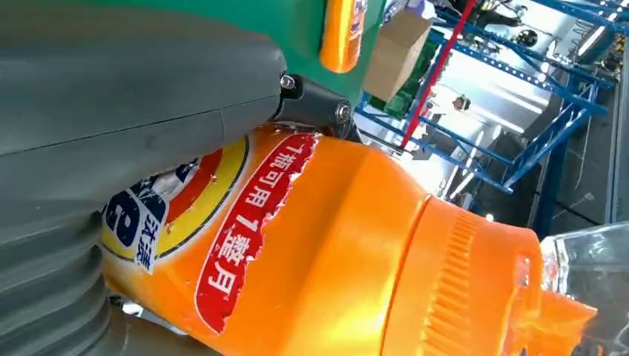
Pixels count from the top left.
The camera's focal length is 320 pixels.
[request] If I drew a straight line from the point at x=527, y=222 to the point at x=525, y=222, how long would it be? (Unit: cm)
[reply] About 1.7 cm.
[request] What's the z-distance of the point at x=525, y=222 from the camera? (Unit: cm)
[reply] I'd say 306.0 cm.
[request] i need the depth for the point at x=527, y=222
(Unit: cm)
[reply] The depth is 306.1 cm.
